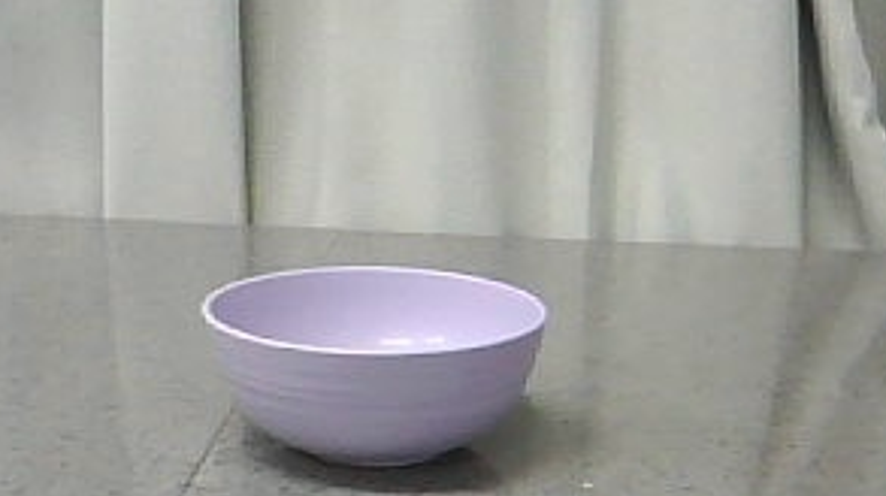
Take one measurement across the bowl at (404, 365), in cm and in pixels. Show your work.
True span ~ 11.3 cm
Edges: (222, 365), (530, 365)
Apparent span = 530 - 222 = 308 px
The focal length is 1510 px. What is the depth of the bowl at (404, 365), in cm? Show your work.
Distance = focal length * true span / apparent span = 1510 * 11.3 / 308 = 55.4 cm
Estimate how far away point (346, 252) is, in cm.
95.2
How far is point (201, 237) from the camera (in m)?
0.967
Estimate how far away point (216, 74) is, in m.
0.985
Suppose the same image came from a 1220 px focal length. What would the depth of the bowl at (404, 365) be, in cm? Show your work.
Distance = focal length * true span / apparent span = 1220 * 11.3 / 308 = 44.8 cm
